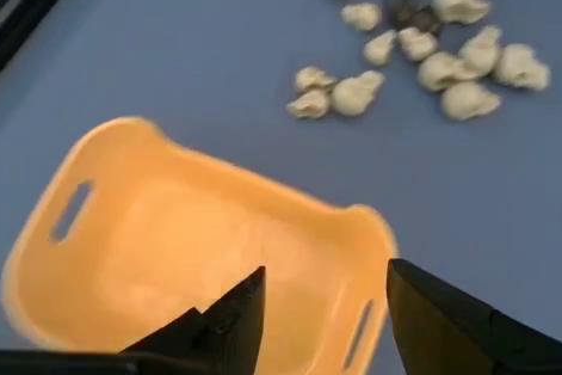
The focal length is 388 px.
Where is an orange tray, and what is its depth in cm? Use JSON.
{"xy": [183, 267], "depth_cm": 21.9}
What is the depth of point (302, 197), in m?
0.192
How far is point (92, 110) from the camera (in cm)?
24.7
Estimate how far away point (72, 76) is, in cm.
25.3
